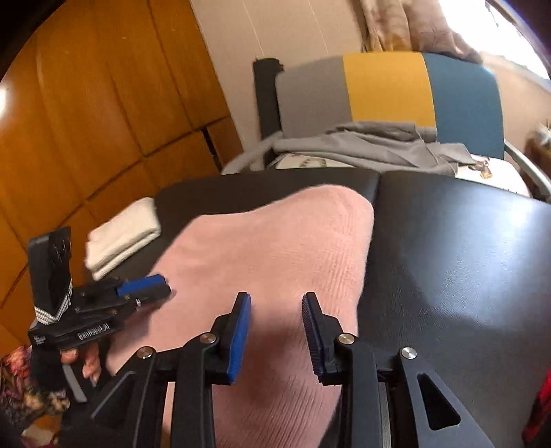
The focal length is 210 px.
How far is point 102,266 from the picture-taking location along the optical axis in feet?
1.279

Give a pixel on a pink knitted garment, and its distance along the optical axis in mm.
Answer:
(269, 248), 188 mm

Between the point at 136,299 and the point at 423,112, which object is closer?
the point at 136,299

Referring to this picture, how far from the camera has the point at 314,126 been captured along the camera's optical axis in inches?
34.55

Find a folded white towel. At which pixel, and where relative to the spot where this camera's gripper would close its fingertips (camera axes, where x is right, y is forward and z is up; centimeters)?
[124,231], offset (-37.2, 29.5, 6.0)

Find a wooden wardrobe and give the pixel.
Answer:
(86,121)

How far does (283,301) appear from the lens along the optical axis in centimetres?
13.7

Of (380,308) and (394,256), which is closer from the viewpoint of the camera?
(380,308)

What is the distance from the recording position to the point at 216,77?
3.714ft

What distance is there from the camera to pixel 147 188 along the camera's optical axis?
91.9 centimetres

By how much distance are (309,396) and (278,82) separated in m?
1.185

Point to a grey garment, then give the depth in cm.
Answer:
[362, 145], 65.5 cm

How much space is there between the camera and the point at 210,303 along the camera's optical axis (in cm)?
17.0

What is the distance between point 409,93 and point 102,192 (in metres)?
1.395

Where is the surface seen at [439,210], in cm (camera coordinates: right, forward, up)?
(26.0, 25.9, 4.9)

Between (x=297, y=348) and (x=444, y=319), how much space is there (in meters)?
0.157

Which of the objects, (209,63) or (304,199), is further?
(209,63)

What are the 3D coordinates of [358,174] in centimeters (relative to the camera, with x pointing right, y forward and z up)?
(17.4, 40.7, 14.0)

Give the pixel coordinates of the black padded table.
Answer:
(465, 258)

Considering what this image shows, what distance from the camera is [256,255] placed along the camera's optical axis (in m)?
0.190

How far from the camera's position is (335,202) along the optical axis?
204mm

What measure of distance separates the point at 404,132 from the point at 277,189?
1.867 ft
